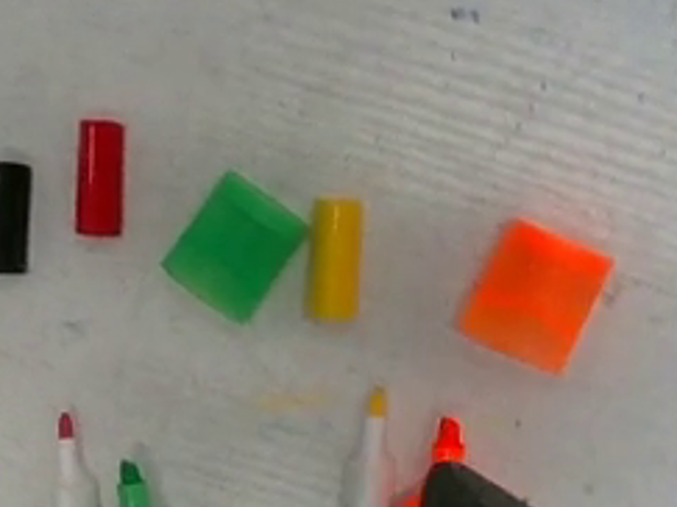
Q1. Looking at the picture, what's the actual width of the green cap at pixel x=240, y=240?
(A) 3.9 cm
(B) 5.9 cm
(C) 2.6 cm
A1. (C)

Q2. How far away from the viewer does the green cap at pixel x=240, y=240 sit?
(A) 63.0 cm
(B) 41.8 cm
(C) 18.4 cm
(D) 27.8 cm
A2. (D)

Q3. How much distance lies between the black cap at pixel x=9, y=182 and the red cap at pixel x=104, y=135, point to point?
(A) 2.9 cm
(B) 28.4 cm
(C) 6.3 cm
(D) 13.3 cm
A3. (A)

